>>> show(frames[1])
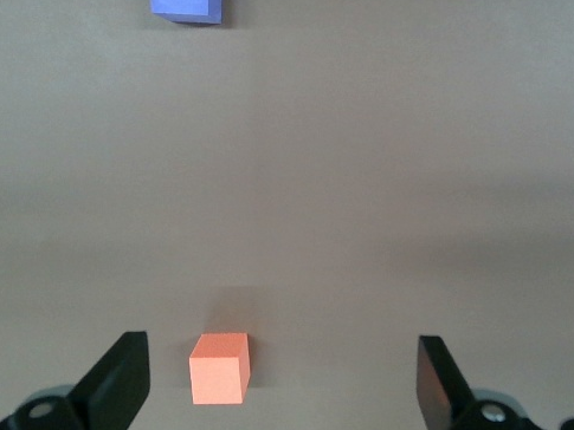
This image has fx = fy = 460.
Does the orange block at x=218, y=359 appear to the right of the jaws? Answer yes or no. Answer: no
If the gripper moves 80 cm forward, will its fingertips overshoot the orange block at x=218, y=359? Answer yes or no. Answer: yes
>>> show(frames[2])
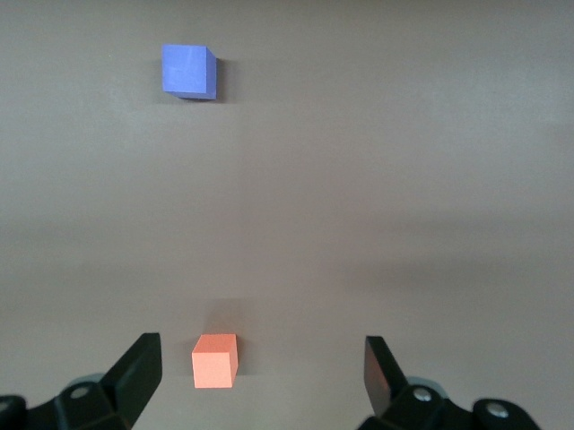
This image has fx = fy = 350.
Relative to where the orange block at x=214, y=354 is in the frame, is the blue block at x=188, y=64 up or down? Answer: up
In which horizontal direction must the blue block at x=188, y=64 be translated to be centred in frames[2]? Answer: right
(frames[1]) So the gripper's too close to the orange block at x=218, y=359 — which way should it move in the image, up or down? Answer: up
